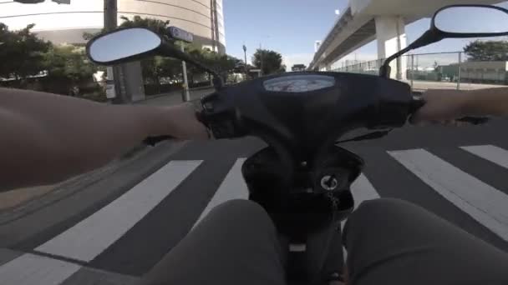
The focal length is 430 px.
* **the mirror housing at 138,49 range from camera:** 834mm
